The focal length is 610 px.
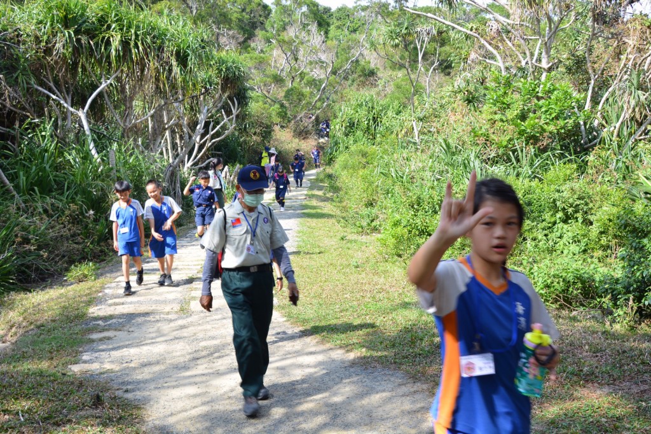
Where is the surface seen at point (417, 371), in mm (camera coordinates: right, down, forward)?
(775, 1301, 5164)

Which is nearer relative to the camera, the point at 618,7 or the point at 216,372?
the point at 216,372

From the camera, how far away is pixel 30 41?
11.0 meters

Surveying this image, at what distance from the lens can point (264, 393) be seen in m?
4.70

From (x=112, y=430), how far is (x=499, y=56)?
13.2 m

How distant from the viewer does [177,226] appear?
48.0 feet

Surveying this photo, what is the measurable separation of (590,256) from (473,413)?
5910 millimetres

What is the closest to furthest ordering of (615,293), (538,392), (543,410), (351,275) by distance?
(538,392) < (543,410) < (615,293) < (351,275)

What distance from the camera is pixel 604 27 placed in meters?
12.2

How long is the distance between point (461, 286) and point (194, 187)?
8.09 meters

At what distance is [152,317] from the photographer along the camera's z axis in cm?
722

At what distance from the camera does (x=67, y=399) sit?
451 centimetres

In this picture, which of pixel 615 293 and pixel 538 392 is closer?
pixel 538 392

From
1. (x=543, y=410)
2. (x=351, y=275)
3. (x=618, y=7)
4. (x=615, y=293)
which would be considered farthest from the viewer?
(x=618, y=7)

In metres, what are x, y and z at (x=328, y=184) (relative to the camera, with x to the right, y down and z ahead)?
(0.13, -1.18, 22.08)

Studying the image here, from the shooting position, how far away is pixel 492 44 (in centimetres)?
1872

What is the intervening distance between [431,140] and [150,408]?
10454 millimetres

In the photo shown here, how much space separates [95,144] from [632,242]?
10621 millimetres

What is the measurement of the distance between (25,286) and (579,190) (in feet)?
25.9

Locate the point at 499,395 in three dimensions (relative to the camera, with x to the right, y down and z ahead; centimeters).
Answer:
(64, 65, 225)

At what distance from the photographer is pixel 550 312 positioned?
678 centimetres

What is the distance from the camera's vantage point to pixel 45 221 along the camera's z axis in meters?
9.50

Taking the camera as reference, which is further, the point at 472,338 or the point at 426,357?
the point at 426,357
